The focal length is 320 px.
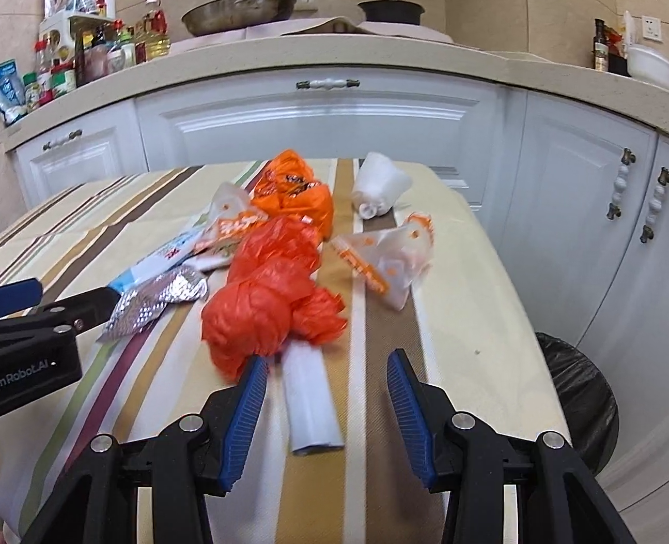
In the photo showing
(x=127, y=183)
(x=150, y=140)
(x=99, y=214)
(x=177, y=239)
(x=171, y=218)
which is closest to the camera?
(x=177, y=239)

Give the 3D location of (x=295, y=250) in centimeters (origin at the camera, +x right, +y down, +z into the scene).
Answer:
(-2.1, -1.2, 17.0)

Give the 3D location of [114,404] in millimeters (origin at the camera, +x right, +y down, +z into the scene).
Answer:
(-114, 68, 125)

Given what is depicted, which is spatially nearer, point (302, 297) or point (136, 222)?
point (302, 297)

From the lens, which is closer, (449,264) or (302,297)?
(302,297)

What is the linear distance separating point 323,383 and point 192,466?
0.083 meters

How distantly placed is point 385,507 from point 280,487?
1.61 inches

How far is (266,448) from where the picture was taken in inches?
4.50

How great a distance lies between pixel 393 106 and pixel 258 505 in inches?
26.10

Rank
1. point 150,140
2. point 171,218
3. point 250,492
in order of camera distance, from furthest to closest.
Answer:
point 150,140
point 171,218
point 250,492

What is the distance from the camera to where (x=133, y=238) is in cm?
27.6

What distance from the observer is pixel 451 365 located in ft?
0.487

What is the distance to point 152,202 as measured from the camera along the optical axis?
359 millimetres

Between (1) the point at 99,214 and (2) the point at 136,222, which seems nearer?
(2) the point at 136,222

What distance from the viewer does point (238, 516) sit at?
0.088 m

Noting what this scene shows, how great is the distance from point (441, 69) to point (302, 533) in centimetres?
70.7

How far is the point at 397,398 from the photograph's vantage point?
0.340ft

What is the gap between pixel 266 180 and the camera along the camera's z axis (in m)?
0.269

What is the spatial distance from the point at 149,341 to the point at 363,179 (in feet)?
0.727

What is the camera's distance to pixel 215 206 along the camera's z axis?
23.3cm

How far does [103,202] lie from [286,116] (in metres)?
0.372

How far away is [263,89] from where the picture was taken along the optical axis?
522 millimetres

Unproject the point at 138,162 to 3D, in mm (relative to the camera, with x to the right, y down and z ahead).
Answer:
(-416, -239, 555)
